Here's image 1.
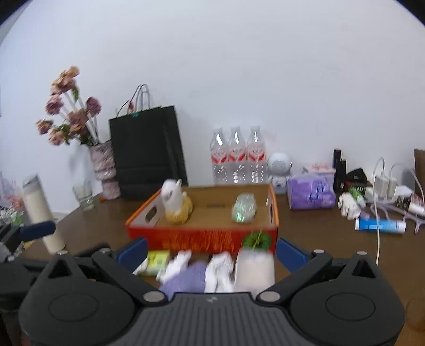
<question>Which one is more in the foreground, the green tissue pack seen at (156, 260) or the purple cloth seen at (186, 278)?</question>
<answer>purple cloth</answer>
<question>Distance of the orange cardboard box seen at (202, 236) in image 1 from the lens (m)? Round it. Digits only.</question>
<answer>0.37</answer>
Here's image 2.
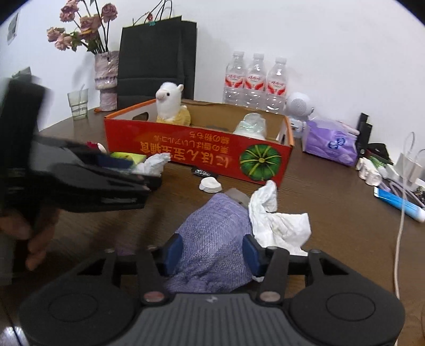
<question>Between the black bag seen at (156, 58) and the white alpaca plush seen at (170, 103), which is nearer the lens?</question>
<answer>white alpaca plush</answer>
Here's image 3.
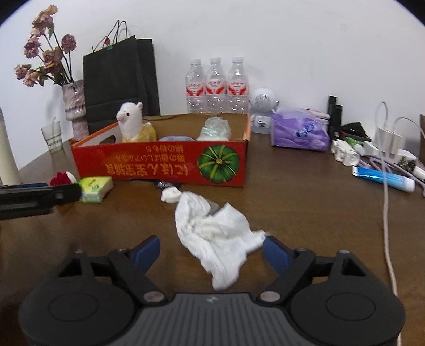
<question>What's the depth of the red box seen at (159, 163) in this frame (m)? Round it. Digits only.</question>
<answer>0.28</answer>
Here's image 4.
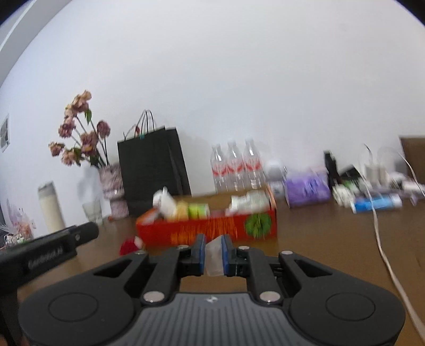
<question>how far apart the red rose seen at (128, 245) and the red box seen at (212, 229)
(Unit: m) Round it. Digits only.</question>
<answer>0.19</answer>
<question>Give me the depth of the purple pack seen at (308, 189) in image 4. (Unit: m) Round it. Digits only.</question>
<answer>0.54</answer>
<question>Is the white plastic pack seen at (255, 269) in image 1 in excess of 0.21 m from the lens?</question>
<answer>Yes.</answer>
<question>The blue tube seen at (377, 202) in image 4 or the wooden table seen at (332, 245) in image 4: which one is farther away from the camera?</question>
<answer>blue tube</answer>
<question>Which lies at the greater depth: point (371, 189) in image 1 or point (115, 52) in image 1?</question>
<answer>point (115, 52) in image 1</answer>
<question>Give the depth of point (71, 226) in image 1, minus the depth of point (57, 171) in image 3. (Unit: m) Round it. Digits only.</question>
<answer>0.18</answer>
